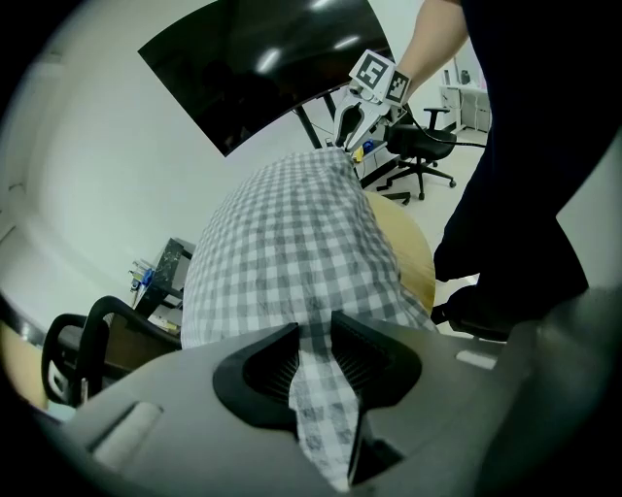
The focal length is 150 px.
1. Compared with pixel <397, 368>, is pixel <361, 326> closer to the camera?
no
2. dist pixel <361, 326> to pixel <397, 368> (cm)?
3.3 centimeters
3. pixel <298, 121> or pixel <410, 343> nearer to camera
pixel <410, 343>
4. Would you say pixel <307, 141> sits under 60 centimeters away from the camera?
no
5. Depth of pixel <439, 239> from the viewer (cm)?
87.5 centimeters
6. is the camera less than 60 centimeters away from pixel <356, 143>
yes
